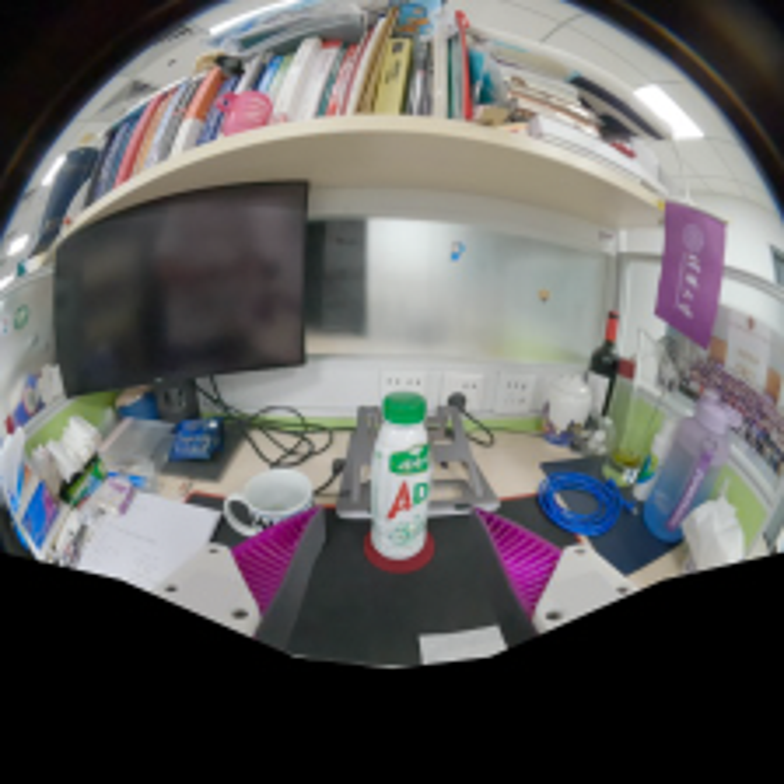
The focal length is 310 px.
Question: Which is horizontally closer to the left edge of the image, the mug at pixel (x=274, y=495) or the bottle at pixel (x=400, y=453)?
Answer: the mug

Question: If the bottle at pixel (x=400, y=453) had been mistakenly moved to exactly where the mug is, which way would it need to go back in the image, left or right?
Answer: right

